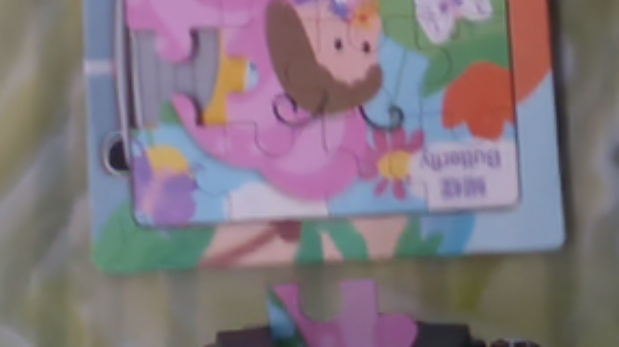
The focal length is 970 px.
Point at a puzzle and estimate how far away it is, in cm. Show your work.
Position in the image: (318, 16)
Edge pixels: (87, 37), (546, 19)
Size in pixels = sqrt((546 - 87)^2 + (37 - 19)^2) = 459 px
Physical size: about 14.4 cm
Distance = focal length * physical size / size in pixels = 970 * 14.4 / 459 = 30.4 cm
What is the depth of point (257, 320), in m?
0.303
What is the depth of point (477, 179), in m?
0.302
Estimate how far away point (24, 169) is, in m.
0.306
